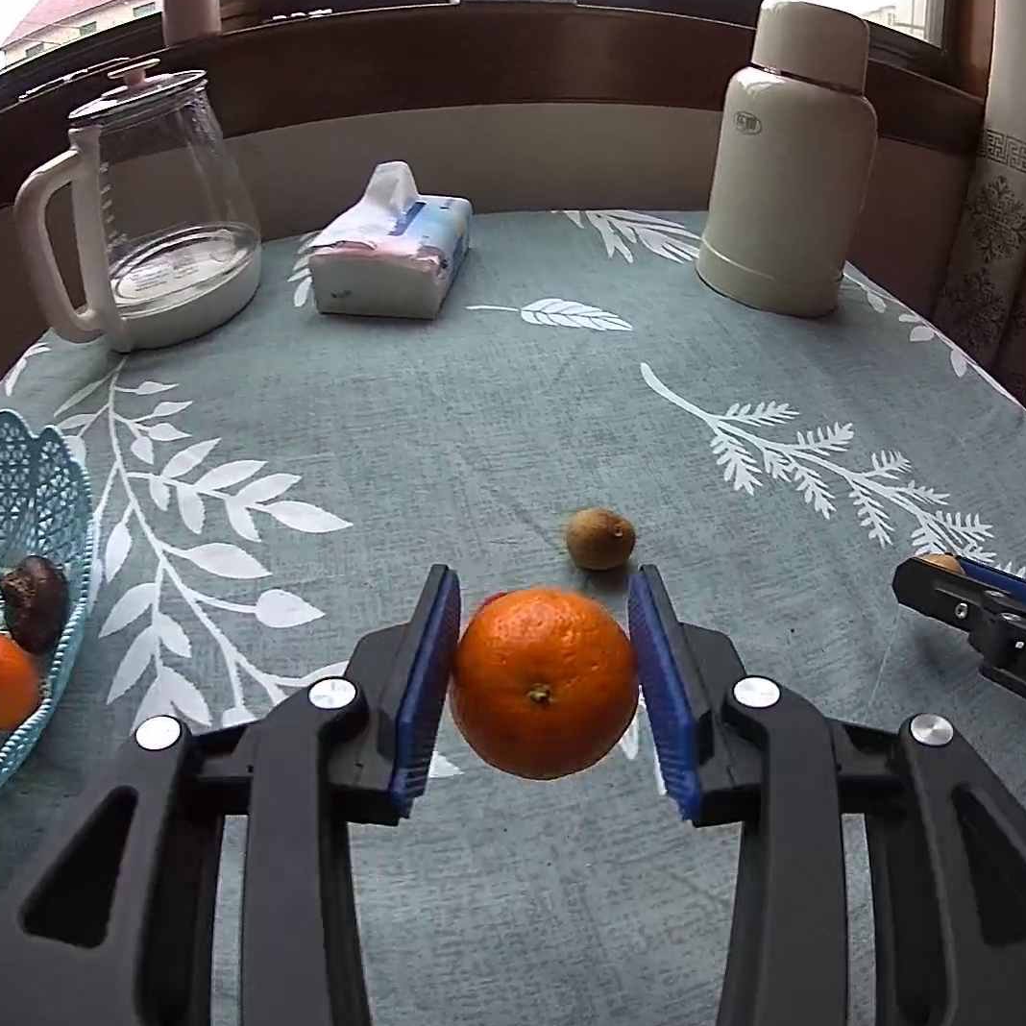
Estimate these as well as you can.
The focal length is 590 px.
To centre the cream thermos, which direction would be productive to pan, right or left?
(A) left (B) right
B
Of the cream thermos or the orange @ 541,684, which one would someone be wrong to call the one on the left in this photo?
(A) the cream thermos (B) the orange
A
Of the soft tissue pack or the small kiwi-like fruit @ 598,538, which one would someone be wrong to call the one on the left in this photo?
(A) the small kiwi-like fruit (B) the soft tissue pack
A
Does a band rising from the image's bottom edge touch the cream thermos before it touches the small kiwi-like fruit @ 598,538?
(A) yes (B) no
B
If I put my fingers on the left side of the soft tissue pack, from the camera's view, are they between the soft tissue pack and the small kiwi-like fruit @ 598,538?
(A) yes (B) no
B
